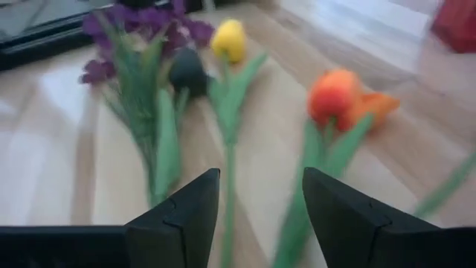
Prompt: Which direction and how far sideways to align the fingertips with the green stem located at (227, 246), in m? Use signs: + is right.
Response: -0.017

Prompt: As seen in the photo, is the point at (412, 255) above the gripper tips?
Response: no

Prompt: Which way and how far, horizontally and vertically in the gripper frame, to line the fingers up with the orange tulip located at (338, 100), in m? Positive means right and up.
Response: (0.051, 0.023)

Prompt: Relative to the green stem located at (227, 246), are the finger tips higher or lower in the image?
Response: higher

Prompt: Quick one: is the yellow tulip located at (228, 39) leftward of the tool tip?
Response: yes

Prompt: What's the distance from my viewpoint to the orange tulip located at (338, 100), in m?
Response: 0.149

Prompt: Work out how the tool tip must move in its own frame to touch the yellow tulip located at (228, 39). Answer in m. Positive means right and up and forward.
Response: (-0.020, 0.060, 0.149)

